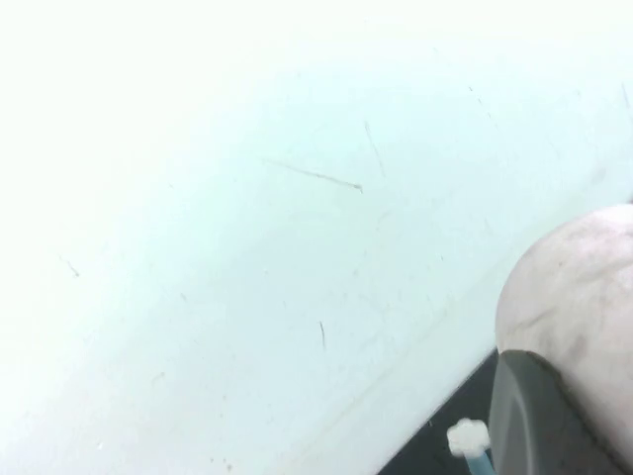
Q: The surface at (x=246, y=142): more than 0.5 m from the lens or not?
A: Nope
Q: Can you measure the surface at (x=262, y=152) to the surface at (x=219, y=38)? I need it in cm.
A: Approximately 7.7 cm
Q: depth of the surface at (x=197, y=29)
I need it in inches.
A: Approximately 13.6 in
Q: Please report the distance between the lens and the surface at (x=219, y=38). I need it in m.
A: Approximately 0.353 m
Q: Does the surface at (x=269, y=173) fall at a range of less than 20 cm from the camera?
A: Nope
